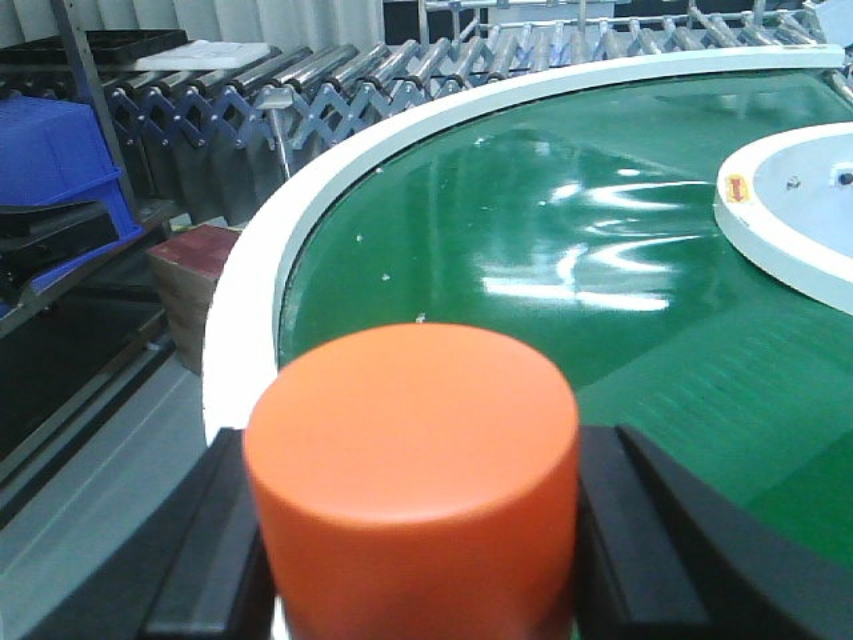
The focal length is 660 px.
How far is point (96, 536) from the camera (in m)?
1.418
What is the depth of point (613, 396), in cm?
53.0
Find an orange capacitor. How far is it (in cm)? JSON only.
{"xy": [412, 466], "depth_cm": 8.2}
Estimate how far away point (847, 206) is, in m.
0.943
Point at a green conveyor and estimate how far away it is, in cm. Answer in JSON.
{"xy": [573, 268], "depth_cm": 71.8}
